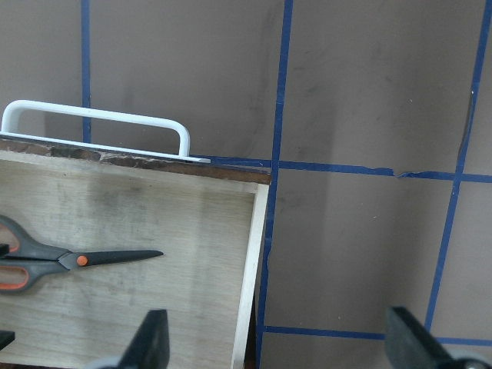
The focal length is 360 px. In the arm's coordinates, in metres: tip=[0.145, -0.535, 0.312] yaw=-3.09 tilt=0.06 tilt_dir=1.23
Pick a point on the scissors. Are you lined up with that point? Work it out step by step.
Scissors: pixel (26, 259)
Spot straight below the gripper: (266, 224)
Error right in the image ~ -0.233 m
Error up in the image ~ -0.039 m
Image right, in the arm's axes = (cos(yaw), sin(yaw)) = (cos(-3.09), sin(-3.09)) = (-0.999, -0.052)
Image up, in the arm's axes = (-sin(yaw), cos(yaw)) = (0.052, -0.999)
Move = error right * image right + error up * image up = -0.233 * (-0.999, -0.052) + (-0.039) * (0.052, -0.999) = (0.231, 0.051) m
Target = tip + move = (0.145, -0.535) + (0.231, 0.051) = (0.376, -0.484) m
Distance to move = sqrt(0.231**2 + 0.051**2) = 0.237 m
Lined up (within 0.02 m)? 0.237 >= 0.02, so no
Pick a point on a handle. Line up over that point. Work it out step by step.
Handle: pixel (16, 108)
Spot straight below the gripper: (266, 224)
Error right in the image ~ -0.212 m
Error up in the image ~ 0.104 m
Image right, in the arm's axes = (cos(yaw), sin(yaw)) = (cos(-3.09), sin(-3.09)) = (-0.999, -0.052)
Image up, in the arm's axes = (-sin(yaw), cos(yaw)) = (0.052, -0.999)
Move = error right * image right + error up * image up = -0.212 * (-0.999, -0.052) + 0.104 * (0.052, -0.999) = (0.217, -0.093) m
Target = tip + move = (0.145, -0.535) + (0.217, -0.093) = (0.362, -0.628) m
Distance to move = sqrt(0.217**2 + (-0.093)**2) = 0.236 m
Lined up to begin with (within 0.02 m)? 0.236 >= 0.02, so no
